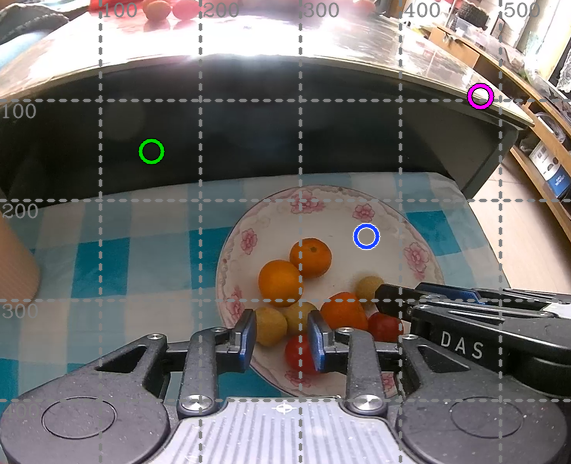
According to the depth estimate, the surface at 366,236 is 26.1 centimeters from the camera.
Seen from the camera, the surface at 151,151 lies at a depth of 23.0 centimeters.
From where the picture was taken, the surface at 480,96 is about 23.1 centimeters away.
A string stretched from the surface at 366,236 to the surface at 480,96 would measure 20.1 centimeters.
